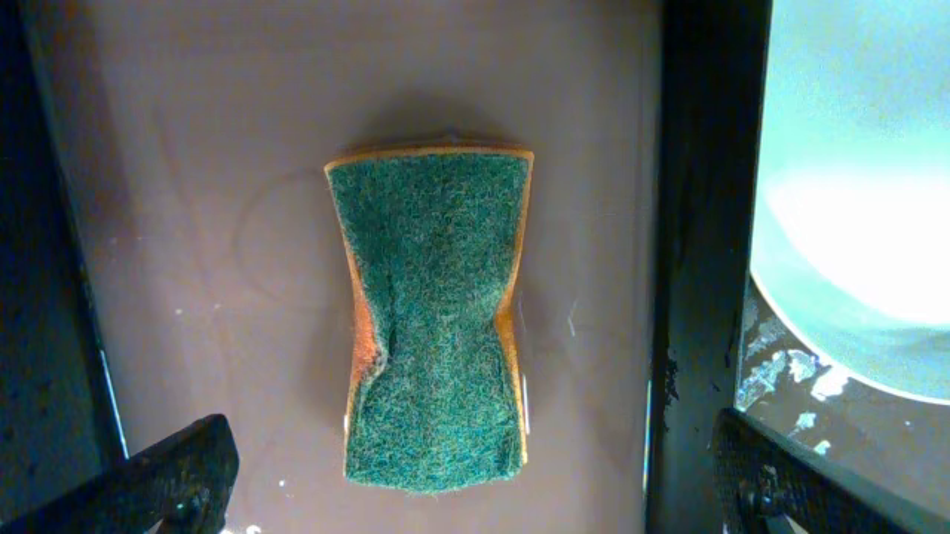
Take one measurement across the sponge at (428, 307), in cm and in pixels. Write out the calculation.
Real size: about 9.3 cm
Opposite edges: (428, 147), (428, 493)
Apparent size = 493 - 147 = 346 px
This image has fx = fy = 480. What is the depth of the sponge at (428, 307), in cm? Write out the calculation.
Distance from the camera = focal length * real size / apparent size = 480 * 9.3 / 346 = 12.9 cm
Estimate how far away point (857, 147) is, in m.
0.15
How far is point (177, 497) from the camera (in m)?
0.08
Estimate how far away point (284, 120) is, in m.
0.14
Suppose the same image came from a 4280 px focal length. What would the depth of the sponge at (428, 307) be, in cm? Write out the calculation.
Distance from the camera = focal length * real size / apparent size = 4280 * 9.3 / 346 = 115.0 cm
